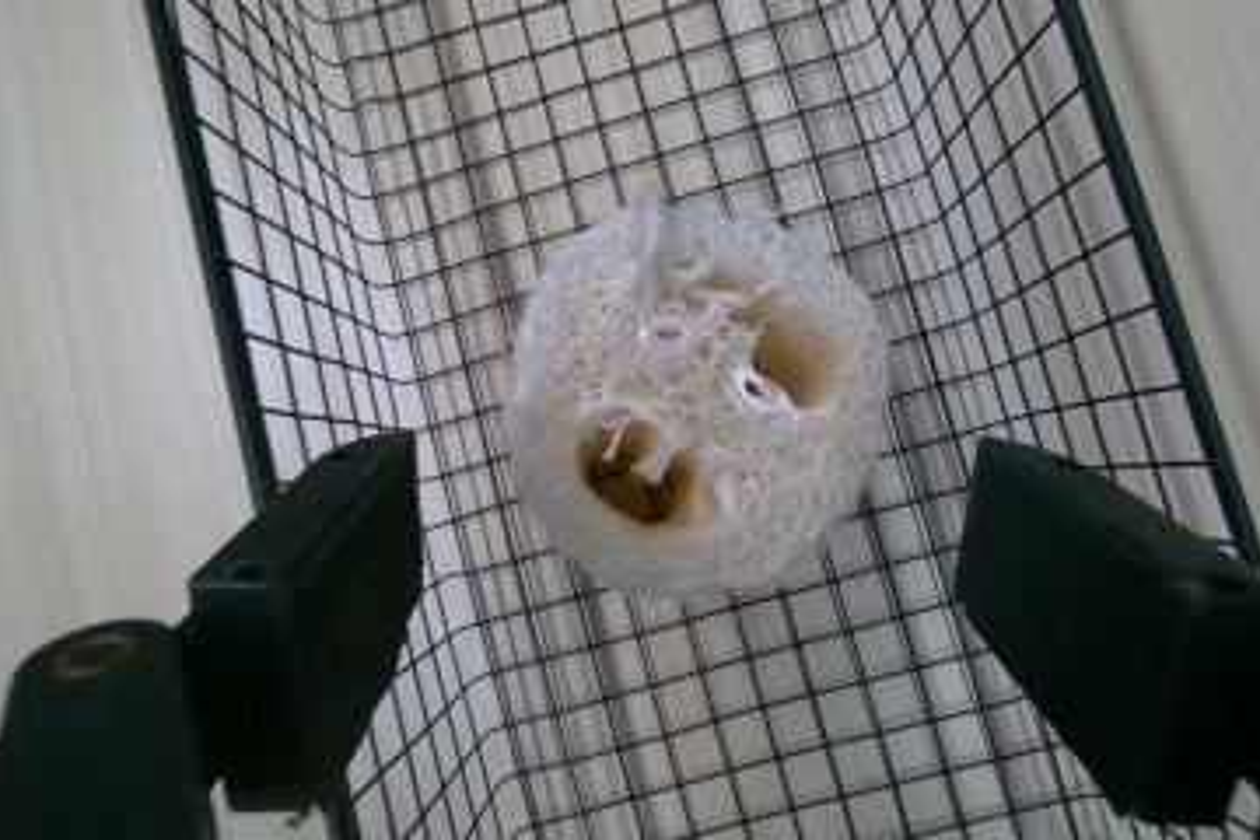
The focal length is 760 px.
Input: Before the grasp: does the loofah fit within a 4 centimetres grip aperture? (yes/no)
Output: no
